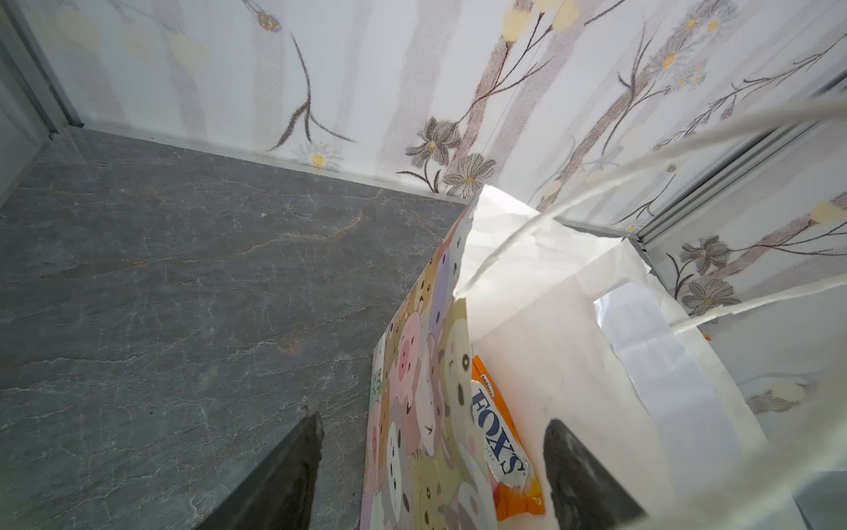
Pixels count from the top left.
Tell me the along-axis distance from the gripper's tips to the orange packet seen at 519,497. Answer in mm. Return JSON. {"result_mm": 82}
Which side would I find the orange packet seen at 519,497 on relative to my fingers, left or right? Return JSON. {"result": "right"}
